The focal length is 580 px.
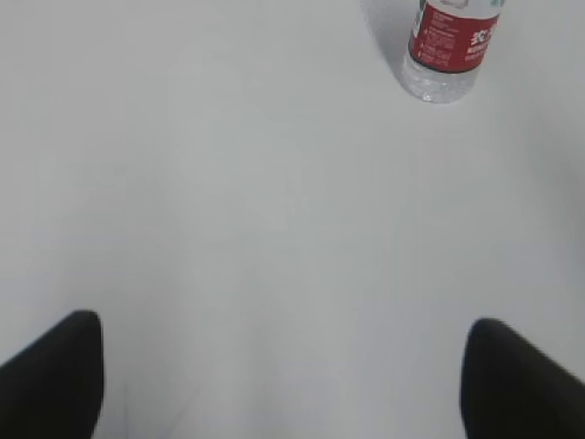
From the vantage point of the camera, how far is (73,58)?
1.643ft

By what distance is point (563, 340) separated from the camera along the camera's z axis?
36.0 cm

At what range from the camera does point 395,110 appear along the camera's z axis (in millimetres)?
478

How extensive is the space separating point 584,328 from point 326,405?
0.546 feet

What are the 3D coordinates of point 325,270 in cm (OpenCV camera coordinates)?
(2.1, 3.3, 38.5)

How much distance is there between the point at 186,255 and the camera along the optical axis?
38.8 cm

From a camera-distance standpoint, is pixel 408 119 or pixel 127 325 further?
pixel 408 119

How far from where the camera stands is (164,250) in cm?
39.0

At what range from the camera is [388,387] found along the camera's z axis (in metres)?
0.34

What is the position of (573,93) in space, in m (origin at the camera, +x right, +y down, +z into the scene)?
(0.237, -0.107, 0.496)

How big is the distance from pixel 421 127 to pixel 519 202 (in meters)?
0.10

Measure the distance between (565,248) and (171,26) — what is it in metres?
0.38

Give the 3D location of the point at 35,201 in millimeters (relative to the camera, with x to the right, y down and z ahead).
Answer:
(-181, -13, 409)

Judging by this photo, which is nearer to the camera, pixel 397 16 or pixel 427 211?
pixel 427 211

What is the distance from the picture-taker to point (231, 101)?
0.48 metres

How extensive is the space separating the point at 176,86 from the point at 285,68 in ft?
0.32

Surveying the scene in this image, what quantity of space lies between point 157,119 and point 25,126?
101 millimetres

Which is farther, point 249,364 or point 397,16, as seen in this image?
point 397,16

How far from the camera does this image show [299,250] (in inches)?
15.47

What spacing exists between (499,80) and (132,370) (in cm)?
37.9

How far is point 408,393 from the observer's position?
0.34 m
